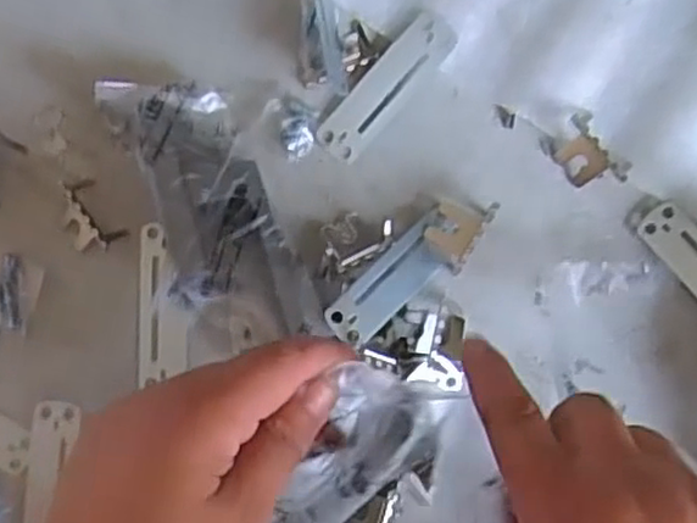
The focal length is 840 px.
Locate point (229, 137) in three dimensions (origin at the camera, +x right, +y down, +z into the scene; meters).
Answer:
(-0.065, -0.068, 0.453)

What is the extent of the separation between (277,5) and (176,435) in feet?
0.96

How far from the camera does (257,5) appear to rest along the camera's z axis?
0.48 metres

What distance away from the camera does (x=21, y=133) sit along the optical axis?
1.528 ft

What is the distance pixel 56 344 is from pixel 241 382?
23.3 cm

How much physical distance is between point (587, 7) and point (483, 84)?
0.07 meters

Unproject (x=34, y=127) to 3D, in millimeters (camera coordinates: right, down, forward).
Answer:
(-177, -76, 467)

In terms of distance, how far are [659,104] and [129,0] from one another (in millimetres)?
304

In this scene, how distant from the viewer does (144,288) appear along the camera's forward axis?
46.7 cm

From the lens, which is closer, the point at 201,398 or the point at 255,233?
the point at 201,398

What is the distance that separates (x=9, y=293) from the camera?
46.3 cm

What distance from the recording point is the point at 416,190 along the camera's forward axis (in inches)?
18.62

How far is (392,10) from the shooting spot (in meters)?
0.47

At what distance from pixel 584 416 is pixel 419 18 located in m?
0.25

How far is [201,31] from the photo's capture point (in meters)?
0.48

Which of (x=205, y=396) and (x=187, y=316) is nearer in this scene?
(x=205, y=396)

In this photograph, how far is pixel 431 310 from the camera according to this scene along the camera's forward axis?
464 millimetres

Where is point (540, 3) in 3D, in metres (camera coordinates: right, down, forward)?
(0.106, -0.144, 0.469)

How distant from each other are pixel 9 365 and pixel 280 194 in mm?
181

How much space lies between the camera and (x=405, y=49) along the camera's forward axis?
1.534ft

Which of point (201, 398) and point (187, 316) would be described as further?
point (187, 316)
